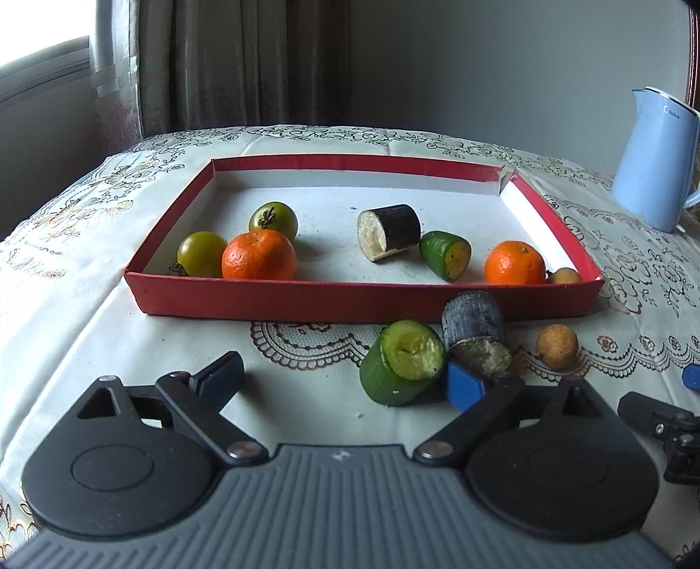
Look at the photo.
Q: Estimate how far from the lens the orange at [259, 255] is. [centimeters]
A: Maybe 17.4 centimeters.
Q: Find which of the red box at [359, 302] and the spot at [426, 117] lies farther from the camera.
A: The farther one is the spot at [426, 117].
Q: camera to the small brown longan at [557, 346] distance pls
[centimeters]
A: I'd say 14.7 centimeters.
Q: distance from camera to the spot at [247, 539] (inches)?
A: Close to 1.4 inches.
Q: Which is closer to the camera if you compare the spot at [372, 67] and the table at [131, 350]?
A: The table at [131, 350], by the look of it.
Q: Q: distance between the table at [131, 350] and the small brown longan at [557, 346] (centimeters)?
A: Just about 23.9 centimeters.
